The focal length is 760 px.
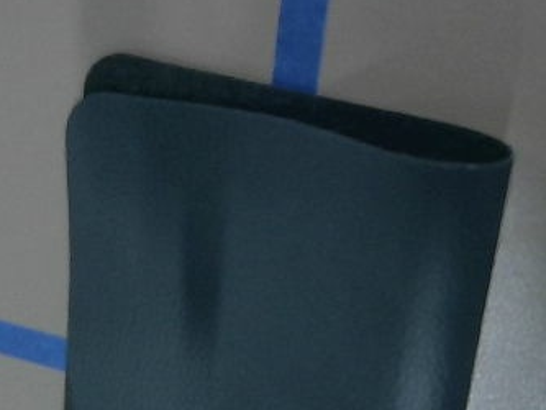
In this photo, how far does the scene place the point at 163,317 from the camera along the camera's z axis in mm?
183

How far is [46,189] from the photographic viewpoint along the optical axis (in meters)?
0.190

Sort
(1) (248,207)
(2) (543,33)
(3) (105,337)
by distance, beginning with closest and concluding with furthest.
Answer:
(2) (543,33)
(1) (248,207)
(3) (105,337)

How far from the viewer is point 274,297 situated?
6.68 inches

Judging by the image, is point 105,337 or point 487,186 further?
point 105,337

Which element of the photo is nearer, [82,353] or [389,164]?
[389,164]

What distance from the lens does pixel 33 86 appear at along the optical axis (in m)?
0.180

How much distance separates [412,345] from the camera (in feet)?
0.530

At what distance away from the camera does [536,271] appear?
0.160 meters

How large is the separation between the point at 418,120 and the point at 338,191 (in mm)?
22

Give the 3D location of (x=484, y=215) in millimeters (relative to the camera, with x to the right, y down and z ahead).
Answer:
(42, 2, 150)

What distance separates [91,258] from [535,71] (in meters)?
0.110

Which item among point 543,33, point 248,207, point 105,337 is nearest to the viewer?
point 543,33

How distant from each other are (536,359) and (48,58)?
0.427 feet

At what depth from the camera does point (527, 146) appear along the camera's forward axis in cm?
15.1

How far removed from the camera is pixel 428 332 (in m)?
0.160

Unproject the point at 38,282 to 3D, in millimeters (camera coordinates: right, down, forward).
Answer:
(-60, 20, 201)

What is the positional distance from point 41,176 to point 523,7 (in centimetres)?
11.9

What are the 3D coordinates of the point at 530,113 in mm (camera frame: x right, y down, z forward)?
(52, -18, 148)

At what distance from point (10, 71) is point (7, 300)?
0.205ft

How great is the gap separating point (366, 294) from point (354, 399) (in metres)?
0.026

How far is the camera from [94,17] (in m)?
0.170

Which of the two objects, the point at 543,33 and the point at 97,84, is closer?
the point at 543,33
